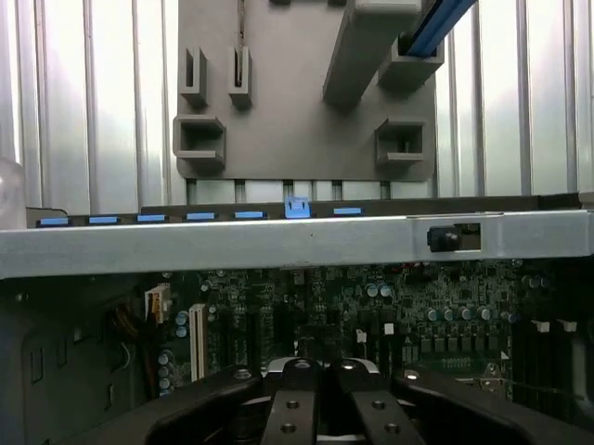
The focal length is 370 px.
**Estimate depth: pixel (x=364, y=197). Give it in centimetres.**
About 30.2 cm

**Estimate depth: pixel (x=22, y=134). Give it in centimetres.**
About 29.5 cm

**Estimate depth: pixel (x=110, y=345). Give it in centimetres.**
About 22.6 cm

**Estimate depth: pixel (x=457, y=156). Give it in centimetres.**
About 30.4 cm

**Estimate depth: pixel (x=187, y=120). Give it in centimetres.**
About 26.0 cm

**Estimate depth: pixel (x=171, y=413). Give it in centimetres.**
About 8.3 cm

